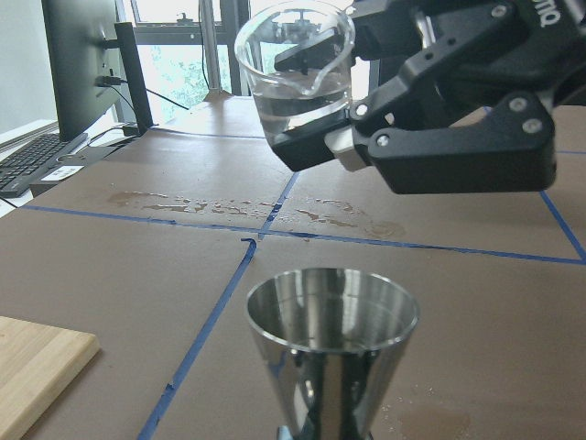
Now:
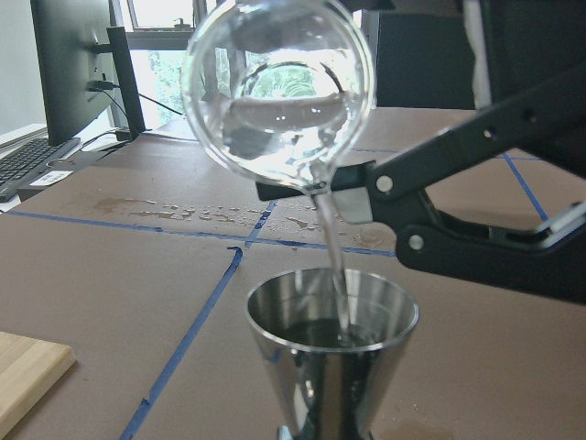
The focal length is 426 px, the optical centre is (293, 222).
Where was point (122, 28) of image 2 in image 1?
[129, 24]
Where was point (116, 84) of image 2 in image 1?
[124, 79]
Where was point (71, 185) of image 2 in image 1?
[84, 180]
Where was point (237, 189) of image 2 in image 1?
[247, 182]
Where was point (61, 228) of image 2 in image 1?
[77, 222]
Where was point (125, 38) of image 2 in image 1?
[133, 33]
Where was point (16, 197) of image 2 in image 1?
[28, 192]
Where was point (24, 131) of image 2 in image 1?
[31, 127]
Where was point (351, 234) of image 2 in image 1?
[362, 225]
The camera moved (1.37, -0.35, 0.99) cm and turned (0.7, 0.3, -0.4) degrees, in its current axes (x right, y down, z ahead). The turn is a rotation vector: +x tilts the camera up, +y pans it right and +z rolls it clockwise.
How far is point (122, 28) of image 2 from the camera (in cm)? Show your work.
In image 1: (129, 24)
Lens distortion: small
Without the rotation = (129, 24) rotated by (-0.7, -0.3, 0.4) degrees = (129, 29)
Parallax in x = 129 − 122 = 7 px, too small to triangulate
Depth ≈ 98.8 cm
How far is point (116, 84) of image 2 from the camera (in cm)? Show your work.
In image 1: (124, 79)
Lens distortion: small
Without the rotation = (124, 79) rotated by (-0.7, -0.3, 0.4) degrees = (123, 83)
Parallax in x = 123 − 116 = 7 px, too small to triangulate
Depth ≈ 108.2 cm
